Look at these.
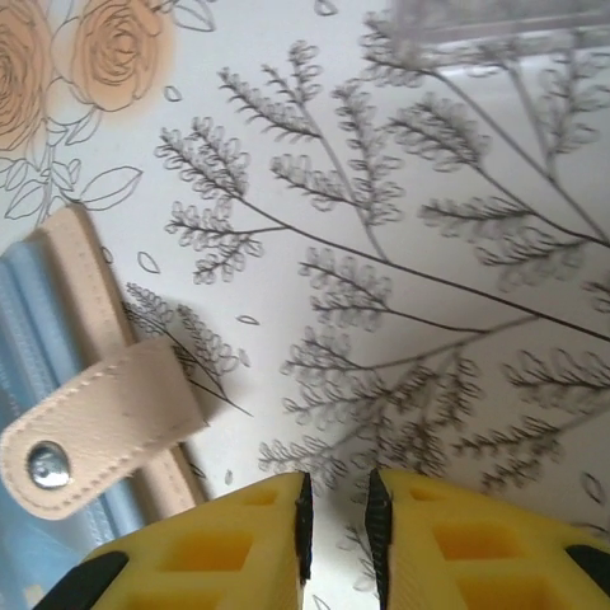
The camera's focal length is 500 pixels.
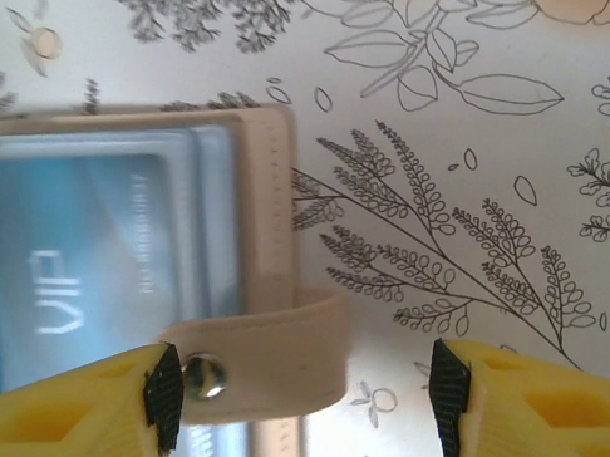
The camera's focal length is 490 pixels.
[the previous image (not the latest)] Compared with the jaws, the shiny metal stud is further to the left in the image.
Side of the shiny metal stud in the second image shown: left.
